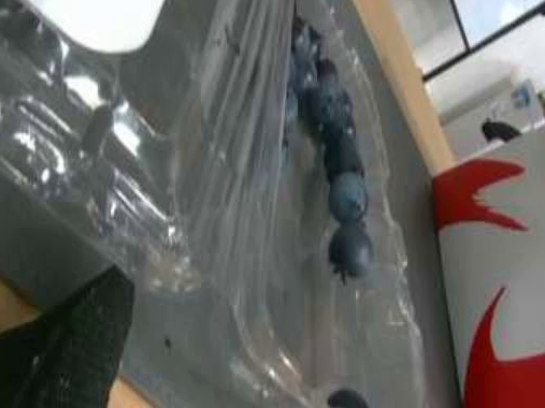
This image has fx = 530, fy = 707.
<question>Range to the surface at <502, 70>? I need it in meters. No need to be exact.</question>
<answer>2.87 meters</answer>
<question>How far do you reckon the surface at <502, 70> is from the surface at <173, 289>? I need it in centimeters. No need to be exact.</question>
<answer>308 centimeters</answer>
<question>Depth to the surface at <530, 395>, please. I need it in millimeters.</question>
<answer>377 millimeters</answer>
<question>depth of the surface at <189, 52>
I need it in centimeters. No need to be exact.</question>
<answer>16 centimeters</answer>
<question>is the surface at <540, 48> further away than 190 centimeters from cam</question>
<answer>Yes</answer>
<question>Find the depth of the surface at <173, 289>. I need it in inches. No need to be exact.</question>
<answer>6 inches</answer>
